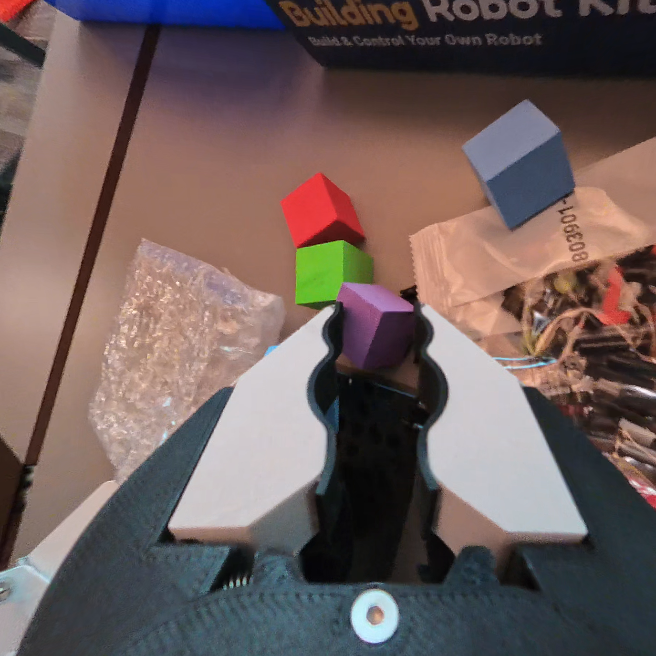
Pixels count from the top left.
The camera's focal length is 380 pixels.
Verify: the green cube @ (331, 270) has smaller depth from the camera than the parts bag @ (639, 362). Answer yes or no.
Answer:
No.
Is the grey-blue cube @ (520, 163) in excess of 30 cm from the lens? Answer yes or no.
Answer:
No.
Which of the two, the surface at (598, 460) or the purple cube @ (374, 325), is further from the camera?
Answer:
The purple cube @ (374, 325).
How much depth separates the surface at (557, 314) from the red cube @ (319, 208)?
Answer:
4.5 cm.
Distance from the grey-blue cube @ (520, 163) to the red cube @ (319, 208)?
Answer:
8.3 cm.
